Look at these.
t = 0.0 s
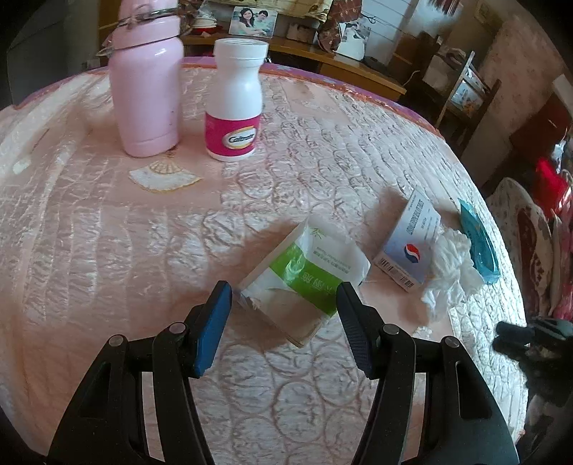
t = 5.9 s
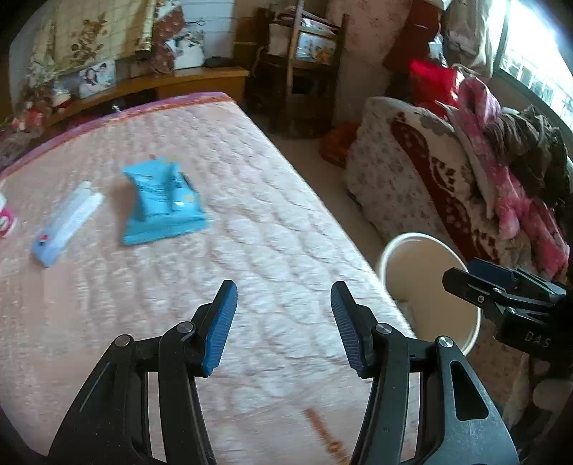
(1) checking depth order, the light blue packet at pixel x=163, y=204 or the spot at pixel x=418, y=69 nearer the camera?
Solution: the light blue packet at pixel x=163, y=204
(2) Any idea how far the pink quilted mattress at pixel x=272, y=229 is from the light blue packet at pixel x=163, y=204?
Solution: 4.7 inches
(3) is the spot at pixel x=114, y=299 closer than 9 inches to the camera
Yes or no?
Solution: yes
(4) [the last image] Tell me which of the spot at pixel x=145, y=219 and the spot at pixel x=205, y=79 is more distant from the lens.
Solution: the spot at pixel x=205, y=79
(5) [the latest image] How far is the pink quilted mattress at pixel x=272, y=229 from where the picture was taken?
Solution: 9.1 inches
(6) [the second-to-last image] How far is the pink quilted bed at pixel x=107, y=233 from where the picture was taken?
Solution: 5.0 inches
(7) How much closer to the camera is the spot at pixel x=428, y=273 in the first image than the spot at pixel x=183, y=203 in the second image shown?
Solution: 2.2 inches
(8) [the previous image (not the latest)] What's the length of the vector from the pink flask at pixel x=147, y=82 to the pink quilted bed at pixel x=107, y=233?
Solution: 4.7 inches
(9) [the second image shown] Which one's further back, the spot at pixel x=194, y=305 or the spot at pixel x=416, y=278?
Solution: the spot at pixel x=416, y=278
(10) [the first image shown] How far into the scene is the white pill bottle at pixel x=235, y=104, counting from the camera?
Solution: 5.7 inches
